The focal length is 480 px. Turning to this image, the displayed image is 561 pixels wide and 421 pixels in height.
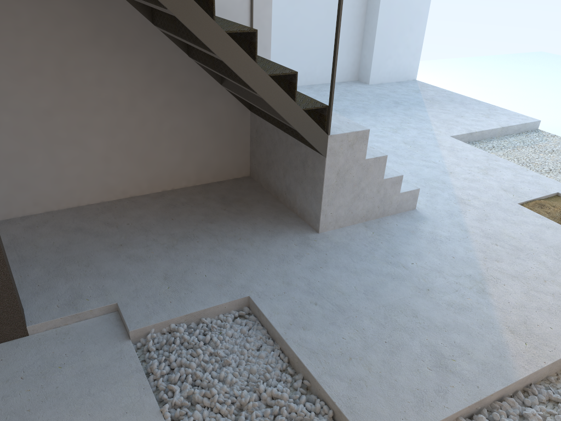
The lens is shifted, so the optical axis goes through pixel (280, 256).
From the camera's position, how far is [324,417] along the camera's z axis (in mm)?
2240

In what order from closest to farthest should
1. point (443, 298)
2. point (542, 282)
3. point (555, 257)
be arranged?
point (443, 298), point (542, 282), point (555, 257)

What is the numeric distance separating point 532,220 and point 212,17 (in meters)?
2.88

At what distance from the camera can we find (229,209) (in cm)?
378

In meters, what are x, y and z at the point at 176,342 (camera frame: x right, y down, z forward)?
(-0.55, 0.46, 2.57)

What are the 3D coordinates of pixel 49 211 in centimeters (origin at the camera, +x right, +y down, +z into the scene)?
(-174, -34, 364)

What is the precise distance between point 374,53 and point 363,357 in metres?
6.05

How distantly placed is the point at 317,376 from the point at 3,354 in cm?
160

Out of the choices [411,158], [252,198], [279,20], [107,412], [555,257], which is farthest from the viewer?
[279,20]

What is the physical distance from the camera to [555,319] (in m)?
2.79

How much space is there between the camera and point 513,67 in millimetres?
13124

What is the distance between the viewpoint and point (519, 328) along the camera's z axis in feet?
8.89

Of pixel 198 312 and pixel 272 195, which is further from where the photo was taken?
pixel 272 195

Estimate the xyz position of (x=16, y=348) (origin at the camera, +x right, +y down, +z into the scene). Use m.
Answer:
(-1.36, 0.48, 2.50)

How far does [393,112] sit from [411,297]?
4.00 metres

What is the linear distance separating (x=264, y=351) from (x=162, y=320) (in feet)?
1.90

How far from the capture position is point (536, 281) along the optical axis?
10.2 ft

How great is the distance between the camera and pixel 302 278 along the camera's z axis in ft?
9.96

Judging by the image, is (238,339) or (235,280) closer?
(238,339)

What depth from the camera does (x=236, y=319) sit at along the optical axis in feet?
9.14

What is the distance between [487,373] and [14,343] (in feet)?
7.99

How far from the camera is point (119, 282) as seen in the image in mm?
2921

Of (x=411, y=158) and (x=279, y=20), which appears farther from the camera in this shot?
(x=279, y=20)
